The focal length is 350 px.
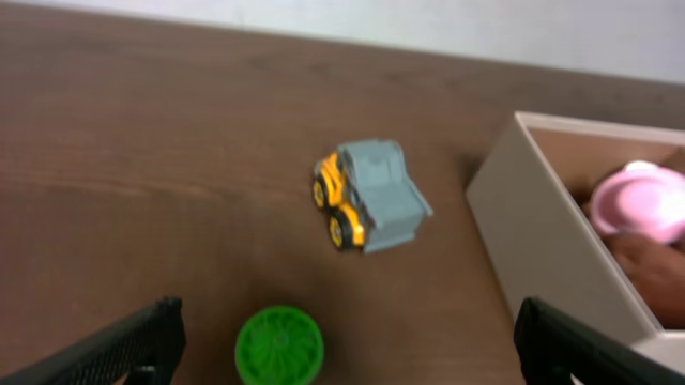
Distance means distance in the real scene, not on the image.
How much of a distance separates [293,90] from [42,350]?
345 millimetres

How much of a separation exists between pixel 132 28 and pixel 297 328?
1.625 ft

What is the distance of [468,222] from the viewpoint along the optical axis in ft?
1.105

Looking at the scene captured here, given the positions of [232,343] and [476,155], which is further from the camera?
[476,155]

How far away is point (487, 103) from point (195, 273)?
1.451 feet

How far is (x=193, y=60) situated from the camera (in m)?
0.453

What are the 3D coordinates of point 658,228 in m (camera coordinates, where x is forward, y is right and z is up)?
(0.268, 0.244, -0.027)

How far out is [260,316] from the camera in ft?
0.721

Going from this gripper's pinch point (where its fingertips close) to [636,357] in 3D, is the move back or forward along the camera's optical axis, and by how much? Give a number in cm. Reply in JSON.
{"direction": "back", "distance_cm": 3.1}

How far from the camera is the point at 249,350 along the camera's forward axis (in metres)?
0.204

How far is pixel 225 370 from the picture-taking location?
217mm

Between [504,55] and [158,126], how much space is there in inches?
22.05

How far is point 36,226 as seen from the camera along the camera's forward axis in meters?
0.262

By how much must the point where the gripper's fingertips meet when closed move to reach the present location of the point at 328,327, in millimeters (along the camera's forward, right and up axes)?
(151, -11, -62)

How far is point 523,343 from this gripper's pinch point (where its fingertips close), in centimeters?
5.1

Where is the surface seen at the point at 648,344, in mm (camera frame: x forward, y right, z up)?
(170, 149, -75)

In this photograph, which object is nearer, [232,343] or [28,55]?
[232,343]

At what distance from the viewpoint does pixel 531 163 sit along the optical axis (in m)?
0.259

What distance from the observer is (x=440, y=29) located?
22.10 inches

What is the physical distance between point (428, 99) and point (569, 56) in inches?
13.59

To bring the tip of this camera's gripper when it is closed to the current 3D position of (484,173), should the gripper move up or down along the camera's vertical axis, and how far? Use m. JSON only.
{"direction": "up", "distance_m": 0.052}

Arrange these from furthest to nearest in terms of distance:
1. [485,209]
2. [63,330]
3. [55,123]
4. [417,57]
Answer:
[417,57]
[55,123]
[485,209]
[63,330]

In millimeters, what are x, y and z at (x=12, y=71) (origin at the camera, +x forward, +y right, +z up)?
(380, -368, 135)

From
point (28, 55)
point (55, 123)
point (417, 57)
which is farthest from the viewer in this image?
point (417, 57)

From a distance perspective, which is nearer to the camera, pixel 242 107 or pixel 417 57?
pixel 242 107

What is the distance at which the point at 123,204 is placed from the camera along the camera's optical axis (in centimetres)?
28.8

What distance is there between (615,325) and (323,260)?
0.626 feet
